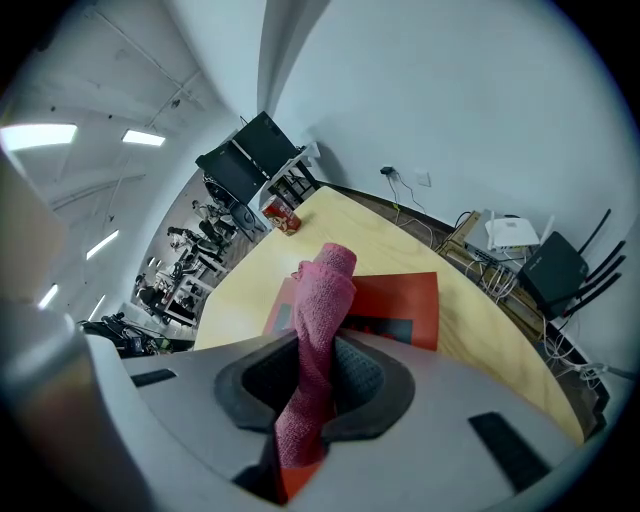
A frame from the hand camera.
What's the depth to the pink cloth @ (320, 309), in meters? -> 0.090
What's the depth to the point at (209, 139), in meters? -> 2.941
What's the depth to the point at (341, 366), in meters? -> 0.079
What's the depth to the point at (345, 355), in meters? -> 0.077
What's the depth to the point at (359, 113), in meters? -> 0.676
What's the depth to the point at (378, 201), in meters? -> 1.310
